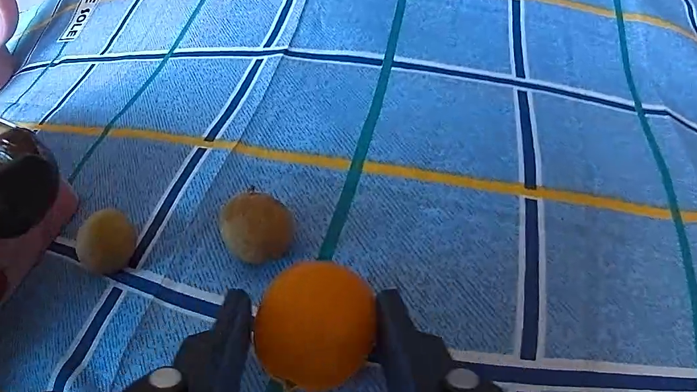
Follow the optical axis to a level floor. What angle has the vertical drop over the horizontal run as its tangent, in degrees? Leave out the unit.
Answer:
49
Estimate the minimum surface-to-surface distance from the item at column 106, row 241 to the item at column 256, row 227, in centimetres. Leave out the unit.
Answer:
4.0
